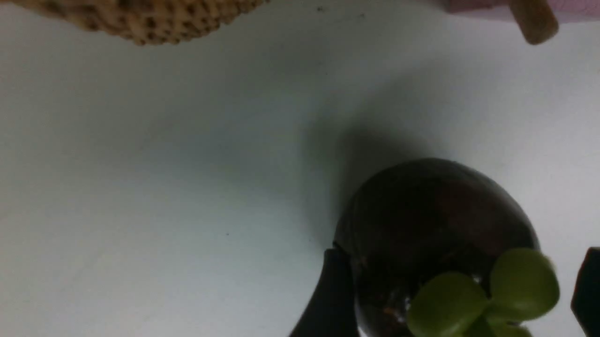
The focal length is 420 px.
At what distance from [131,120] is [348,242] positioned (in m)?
0.083

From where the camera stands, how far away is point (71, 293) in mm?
154

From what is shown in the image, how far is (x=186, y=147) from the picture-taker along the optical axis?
0.148 meters

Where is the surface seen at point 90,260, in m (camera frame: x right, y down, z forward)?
(-0.076, 0.031, 0.152)

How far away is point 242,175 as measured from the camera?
0.154 m

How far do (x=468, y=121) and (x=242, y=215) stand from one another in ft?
0.305

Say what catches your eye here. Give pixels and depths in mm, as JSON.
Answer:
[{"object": "mangosteen", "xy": [431, 211], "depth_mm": 116}]

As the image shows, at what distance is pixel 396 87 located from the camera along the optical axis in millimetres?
155

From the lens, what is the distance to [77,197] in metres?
0.147

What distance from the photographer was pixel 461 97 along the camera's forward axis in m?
0.160

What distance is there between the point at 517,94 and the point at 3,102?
0.592 feet

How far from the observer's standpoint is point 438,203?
117mm

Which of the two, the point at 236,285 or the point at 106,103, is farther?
the point at 236,285

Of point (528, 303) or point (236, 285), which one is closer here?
point (528, 303)

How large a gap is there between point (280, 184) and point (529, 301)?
8.7 cm

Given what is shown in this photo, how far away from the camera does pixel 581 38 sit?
162 millimetres

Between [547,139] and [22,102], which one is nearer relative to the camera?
[22,102]

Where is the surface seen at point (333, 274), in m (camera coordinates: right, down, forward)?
(0.007, 0.023, 0.097)
